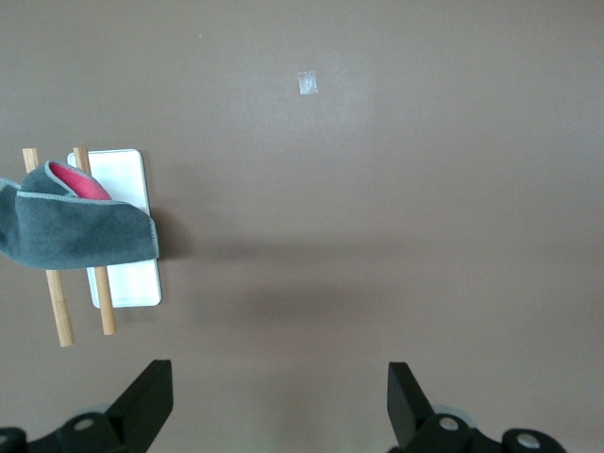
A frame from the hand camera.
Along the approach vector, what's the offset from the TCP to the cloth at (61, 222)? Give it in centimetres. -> 25.6
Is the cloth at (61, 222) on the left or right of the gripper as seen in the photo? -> left
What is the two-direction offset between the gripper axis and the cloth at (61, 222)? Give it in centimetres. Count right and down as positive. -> [-26.9, -5.0]
